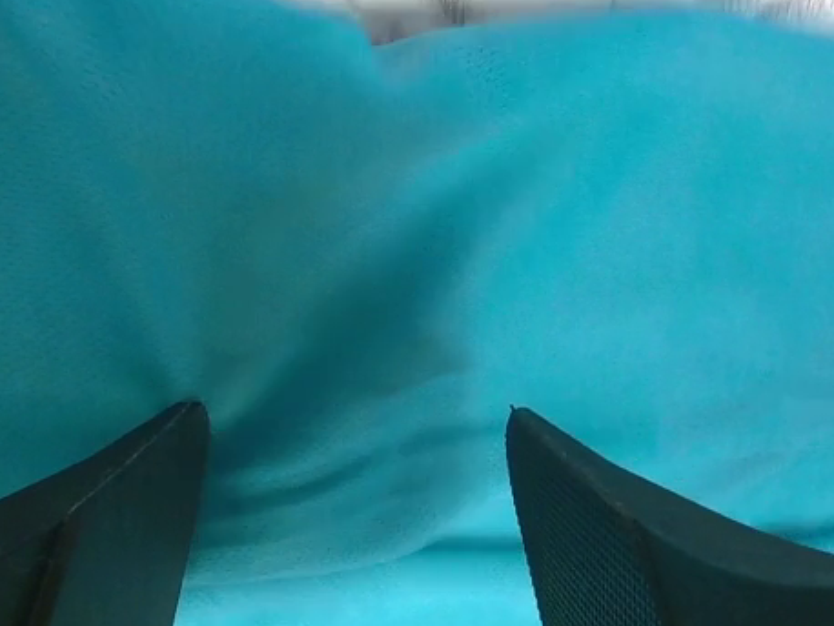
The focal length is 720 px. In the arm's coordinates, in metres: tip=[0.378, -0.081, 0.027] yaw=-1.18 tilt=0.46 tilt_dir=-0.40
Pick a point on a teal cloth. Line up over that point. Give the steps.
Teal cloth: pixel (106, 184)
Where the gripper would land: (343, 409)
Gap right in the image ≈ -0.039 m
Gap up in the image ≈ 0.053 m
Image right, in the arm's axes = (cos(yaw), sin(yaw)) = (cos(-1.18), sin(-1.18)) = (0.381, -0.925)
Image up, in the arm's axes = (-sin(yaw), cos(yaw)) = (0.925, 0.381)
Move = gap right * image right + gap up * image up = -0.039 * (0.381, -0.925) + 0.053 * (0.925, 0.381) = (0.034, 0.056) m
New position = tip + move = (0.378, -0.081) + (0.034, 0.056) = (0.412, -0.025) m
Distance to move = sqrt(0.034^2 + 0.056^2) = 0.066 m
Lined up before moving (within 0.02 m)? 0.066 >= 0.02, so no
